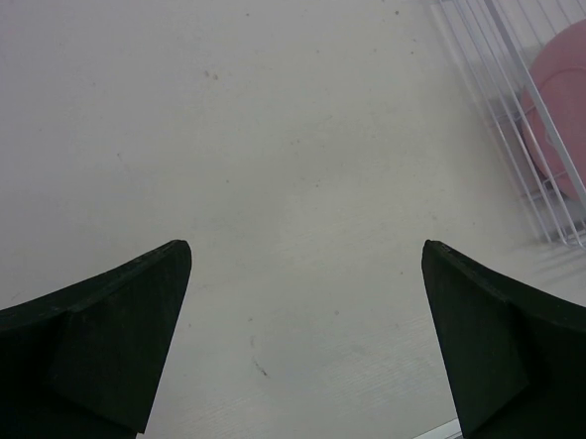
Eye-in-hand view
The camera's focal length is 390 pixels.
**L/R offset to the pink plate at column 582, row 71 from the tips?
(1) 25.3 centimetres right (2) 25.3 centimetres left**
(1) 25.3 centimetres right

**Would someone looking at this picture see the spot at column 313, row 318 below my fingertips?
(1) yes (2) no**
(1) yes

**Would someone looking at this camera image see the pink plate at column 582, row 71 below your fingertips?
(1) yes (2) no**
(2) no

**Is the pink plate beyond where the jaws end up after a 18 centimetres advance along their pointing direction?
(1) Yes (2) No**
(1) Yes

